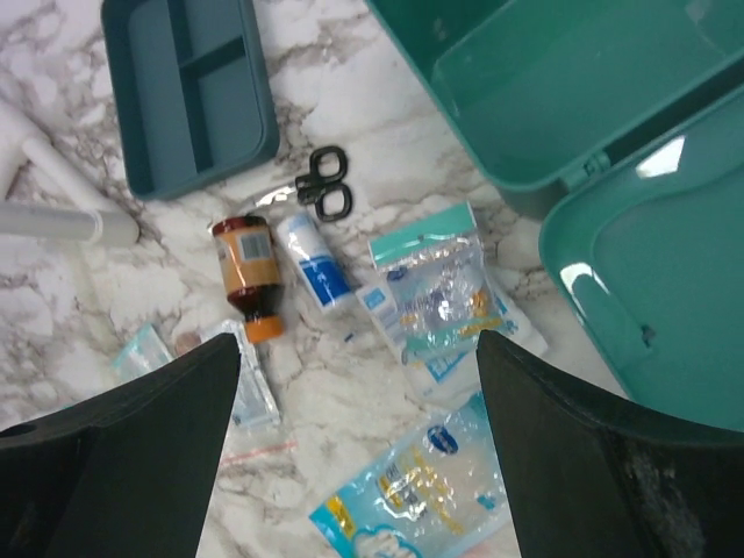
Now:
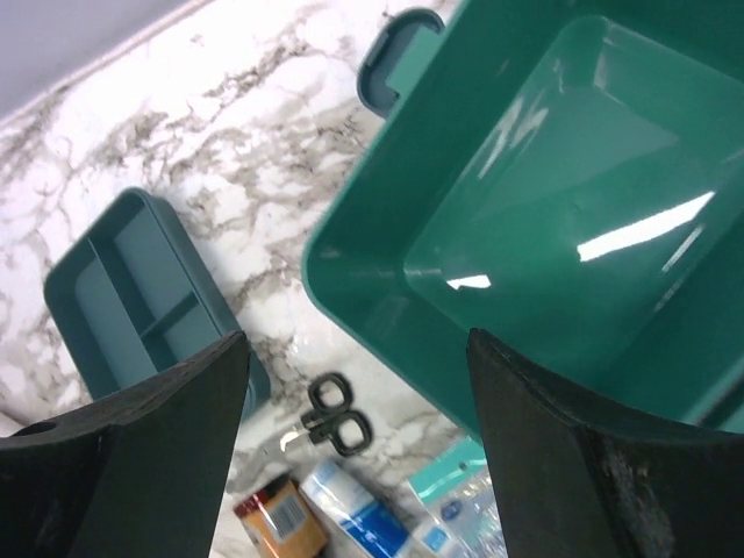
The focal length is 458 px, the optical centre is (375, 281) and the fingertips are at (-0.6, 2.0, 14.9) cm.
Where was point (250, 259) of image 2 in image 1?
[300, 30]
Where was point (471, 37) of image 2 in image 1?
out of view
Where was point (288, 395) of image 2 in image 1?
[291, 159]
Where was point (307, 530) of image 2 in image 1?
[268, 265]
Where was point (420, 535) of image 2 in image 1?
[362, 293]
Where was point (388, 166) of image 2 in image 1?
out of view
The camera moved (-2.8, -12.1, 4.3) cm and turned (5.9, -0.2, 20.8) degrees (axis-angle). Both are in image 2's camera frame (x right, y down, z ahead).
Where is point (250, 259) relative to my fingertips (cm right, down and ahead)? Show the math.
In image 1: (300, 30)
Lens distortion: small
Without the rotation = (300, 30) rotated by (-5.9, 0.2, -20.8) degrees = (233, 127)
Shift in y = 127 - 259 = -132 px
Pixels from centre = 127 - 281 = -154 px
Depth = (focal length * move down - pixels from centre * move ahead) / shift = (458 * (-12.1) - (-154) * 4.3) / (-132) = (-5541.8 - (-662.2)) / (-132) = -4879.6 / (-132) = 37.0 cm
Right of the camera = (x - centre x) * depth / focal length = (250 - 375) * 37.0 / 458 = -10.1 cm
Down from the camera = (y - centre y) * depth / focal length = (259 - 281) * 37.0 / 458 = -1.8 cm
Offset = (right, down, depth) - fingertips = (-10.1, -1.8, 37.0) - (-0.6, 2.0, 14.9) = (-9.5, -3.8, 22.1) cm
Between the fingers? no
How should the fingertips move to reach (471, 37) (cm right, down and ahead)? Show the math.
In image 1: out of view, so can't triangulate
Estimated depth ~ 19.6 cm
Right of the camera = (x - centre x) * depth / focal length = (471 - 375) * 19.6 / 458 = 4.1 cm
Down from the camera = (y - centre y) * depth / focal length = (37 - 281) * 19.6 / 458 = -10.4 cm
Offset = (right, down, depth) - fingertips = (4.1, -10.4, 19.6) - (-0.6, 2.0, 14.9) = (4.7, -12.4, 4.7) cm
Between the fingers? no
